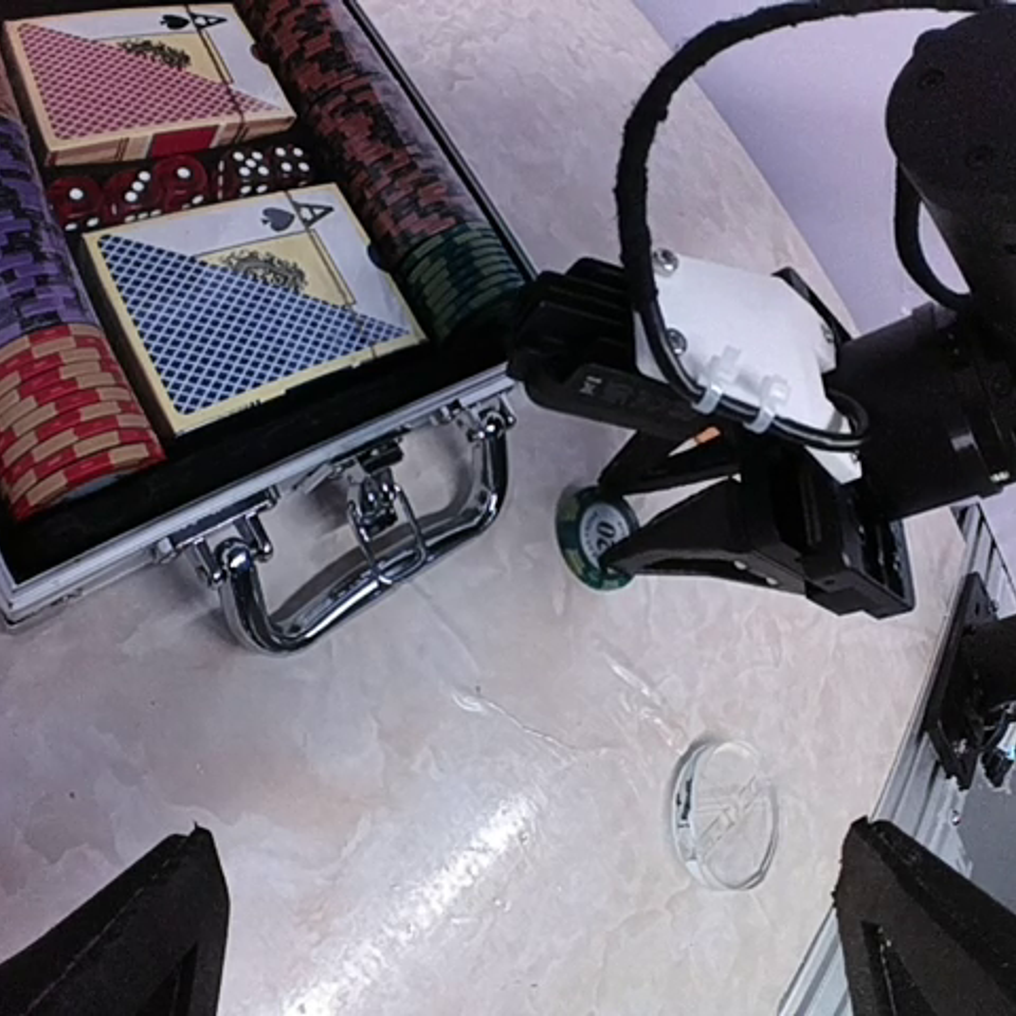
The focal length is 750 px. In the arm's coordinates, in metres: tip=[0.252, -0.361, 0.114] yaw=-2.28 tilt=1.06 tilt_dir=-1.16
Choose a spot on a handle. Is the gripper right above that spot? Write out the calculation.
Handle: at (401, 545)
Where the gripper would land: (273, 856)
Offset right in the image ≈ 0.028 m
Offset up in the image ≈ 0.090 m
Image right, in the arm's axes = (cos(yaw), sin(yaw)) = (cos(-2.28), sin(-2.28)) = (-0.651, -0.759)
Image up, in the arm's axes = (-sin(yaw), cos(yaw)) = (0.759, -0.651)
Move = offset right · image right + offset up · image up = 0.028 · (-0.651, -0.759) + 0.090 · (0.759, -0.651) = (0.050, -0.080) m
New position = tip + move = (0.252, -0.361) + (0.050, -0.080) = (0.302, -0.441) m
Distance to move = √(0.050² + (-0.080)²) = 0.094 m
Lined up (within 0.02 m)? 0.094 ≥ 0.02, so no
